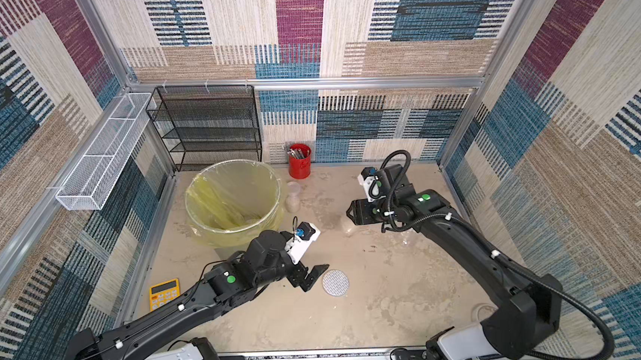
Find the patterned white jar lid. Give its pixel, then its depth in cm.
(335, 282), 89.3 cm
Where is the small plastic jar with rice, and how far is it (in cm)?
(293, 201), 104.1 cm
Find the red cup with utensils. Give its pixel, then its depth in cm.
(299, 154), 105.8 cm
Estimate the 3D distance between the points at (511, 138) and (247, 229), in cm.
83.8
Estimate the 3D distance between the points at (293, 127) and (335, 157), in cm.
24.7
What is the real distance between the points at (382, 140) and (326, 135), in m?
0.24
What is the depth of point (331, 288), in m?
0.88
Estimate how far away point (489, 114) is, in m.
0.97
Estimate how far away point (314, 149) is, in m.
1.22
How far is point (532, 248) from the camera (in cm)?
80.8
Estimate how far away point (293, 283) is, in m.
0.65
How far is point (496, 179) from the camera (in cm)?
95.1
